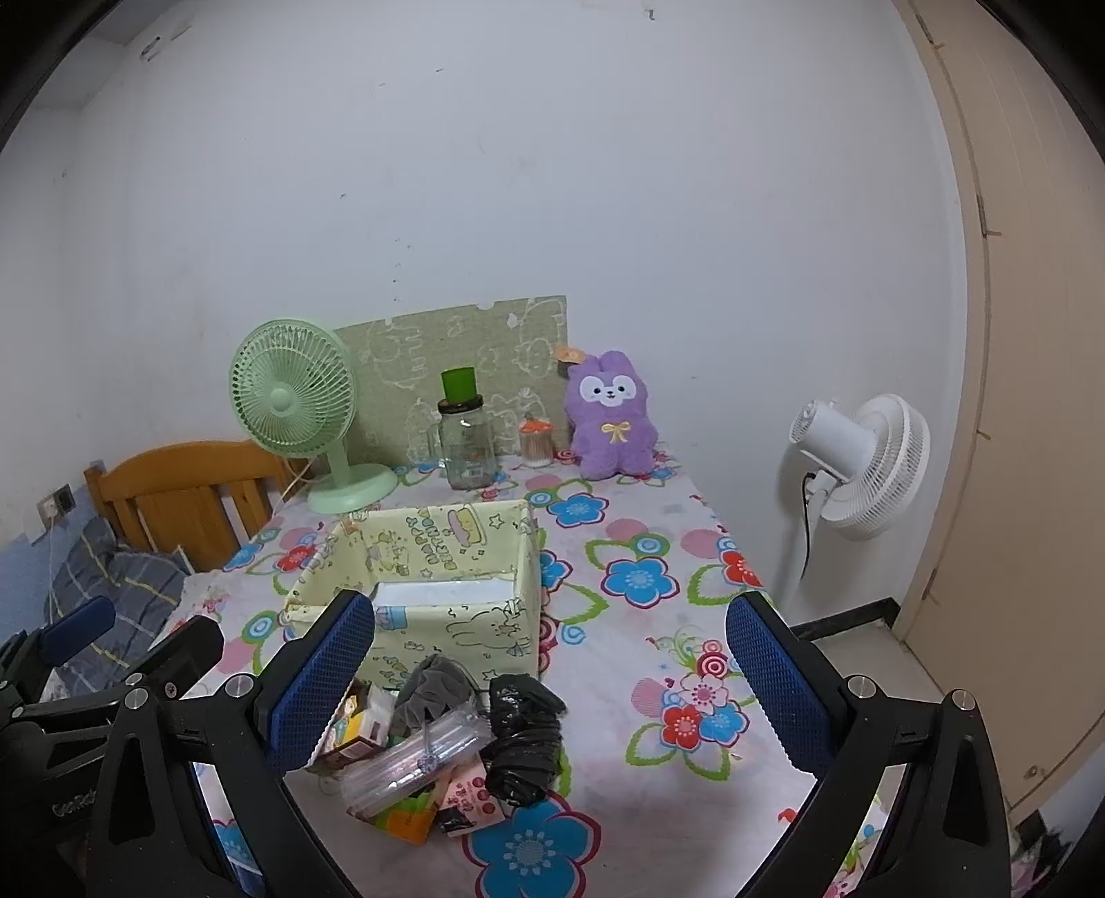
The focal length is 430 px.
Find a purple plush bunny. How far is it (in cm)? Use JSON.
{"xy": [604, 400], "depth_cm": 65.8}
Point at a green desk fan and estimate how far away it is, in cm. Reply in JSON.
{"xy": [293, 385], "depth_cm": 50.5}
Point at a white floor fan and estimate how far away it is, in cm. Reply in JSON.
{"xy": [872, 456], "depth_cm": 59.2}
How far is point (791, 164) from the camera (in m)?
0.57
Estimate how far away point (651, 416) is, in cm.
78.1
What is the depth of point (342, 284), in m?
0.66
